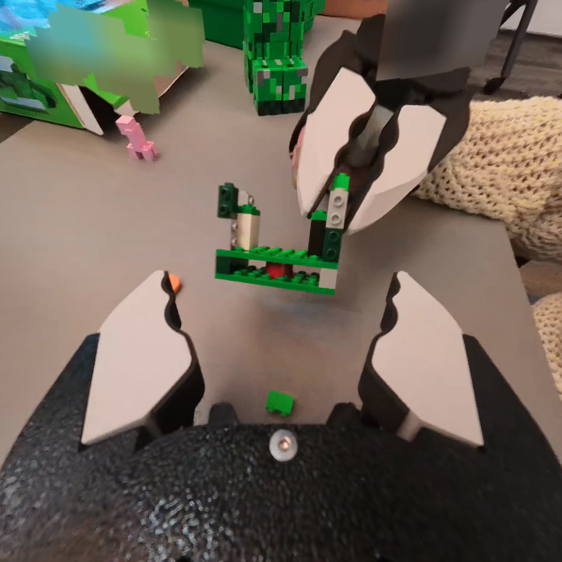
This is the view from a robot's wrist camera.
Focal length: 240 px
The opened green box at (57, 100) is farther from the camera than the point at (61, 285) by 8 cm.
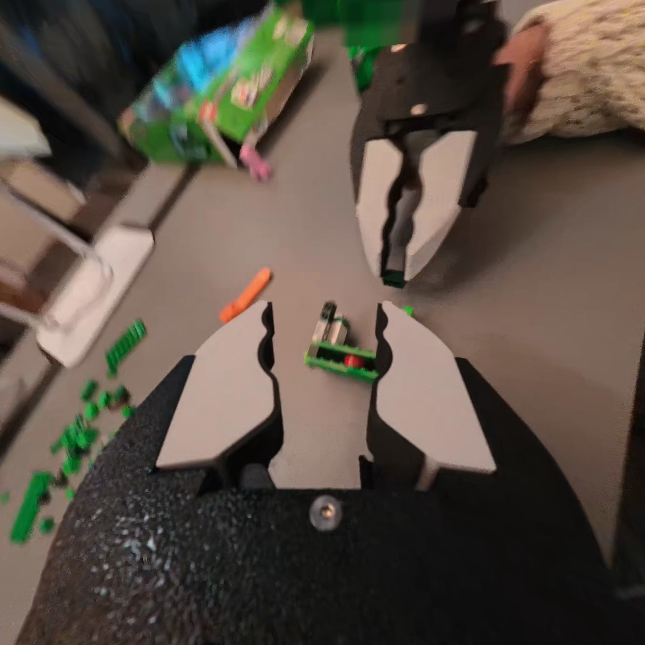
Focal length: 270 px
The white stand at (93, 297) is farther from the camera than the partly built green lego model at (341, 353) by 22 cm.
